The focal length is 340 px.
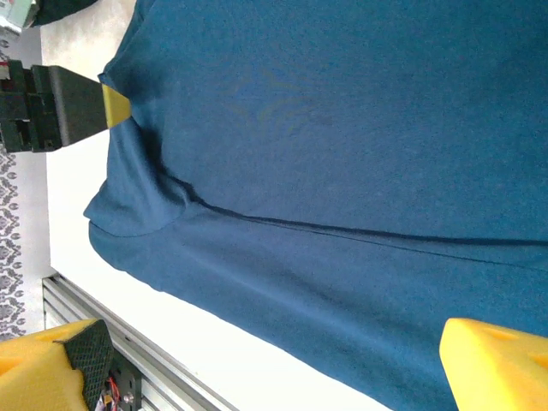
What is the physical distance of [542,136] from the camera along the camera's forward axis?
0.146 m

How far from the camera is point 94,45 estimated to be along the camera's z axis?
1.465ft

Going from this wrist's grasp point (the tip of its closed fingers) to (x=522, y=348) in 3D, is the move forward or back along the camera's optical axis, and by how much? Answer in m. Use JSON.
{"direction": "back", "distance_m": 0.022}

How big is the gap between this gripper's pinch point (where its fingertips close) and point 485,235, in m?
0.124

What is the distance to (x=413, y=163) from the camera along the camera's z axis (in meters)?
0.181

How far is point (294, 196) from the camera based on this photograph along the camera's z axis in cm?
23.8

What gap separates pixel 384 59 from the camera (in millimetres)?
187

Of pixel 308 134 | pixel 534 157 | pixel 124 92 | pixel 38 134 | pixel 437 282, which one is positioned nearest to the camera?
pixel 534 157

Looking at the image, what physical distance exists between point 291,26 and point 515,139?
0.155 m

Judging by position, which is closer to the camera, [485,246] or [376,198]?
[485,246]

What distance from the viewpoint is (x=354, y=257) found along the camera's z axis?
0.208 meters

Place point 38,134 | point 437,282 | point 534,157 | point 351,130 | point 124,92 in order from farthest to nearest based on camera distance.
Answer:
1. point 124,92
2. point 38,134
3. point 351,130
4. point 437,282
5. point 534,157

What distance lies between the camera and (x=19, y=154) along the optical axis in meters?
0.637

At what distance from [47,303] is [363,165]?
0.740 metres

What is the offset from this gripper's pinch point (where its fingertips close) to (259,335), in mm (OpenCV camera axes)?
(-13, 66, 177)

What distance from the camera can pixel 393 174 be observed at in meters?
0.189

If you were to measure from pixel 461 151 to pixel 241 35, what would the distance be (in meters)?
0.185

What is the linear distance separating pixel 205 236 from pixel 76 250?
1.196ft

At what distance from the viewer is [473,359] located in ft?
0.261

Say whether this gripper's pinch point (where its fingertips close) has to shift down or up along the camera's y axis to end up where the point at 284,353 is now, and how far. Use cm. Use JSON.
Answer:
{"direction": "down", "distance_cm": 7.6}

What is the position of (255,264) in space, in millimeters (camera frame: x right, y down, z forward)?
(-15, 43, 265)

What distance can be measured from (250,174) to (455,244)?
15.5 centimetres

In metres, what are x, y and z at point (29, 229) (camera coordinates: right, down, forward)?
(-0.488, 0.041, 0.665)

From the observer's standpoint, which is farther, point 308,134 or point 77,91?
point 77,91

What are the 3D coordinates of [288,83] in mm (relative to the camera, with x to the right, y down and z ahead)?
(10, -88, 234)

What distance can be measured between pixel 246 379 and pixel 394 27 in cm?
28.6

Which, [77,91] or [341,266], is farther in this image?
[77,91]
